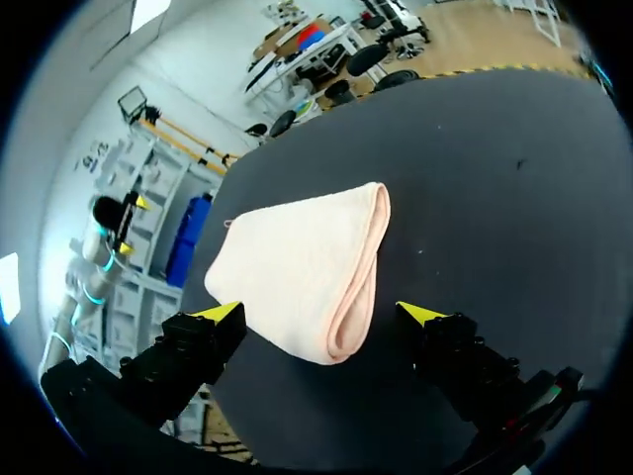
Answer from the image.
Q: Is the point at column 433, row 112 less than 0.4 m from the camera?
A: yes
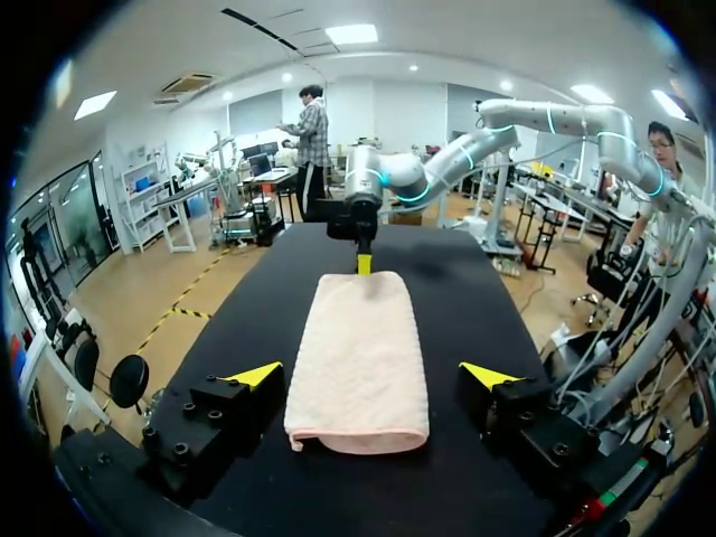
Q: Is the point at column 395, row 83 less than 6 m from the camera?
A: yes
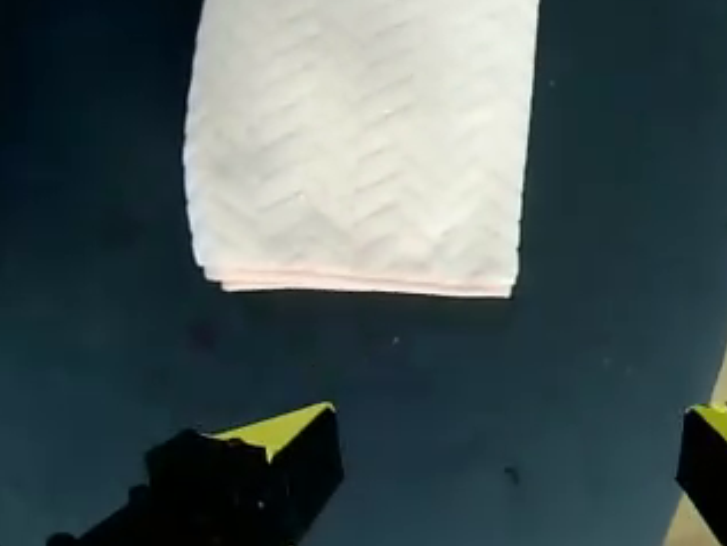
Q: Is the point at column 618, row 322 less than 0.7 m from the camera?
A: yes
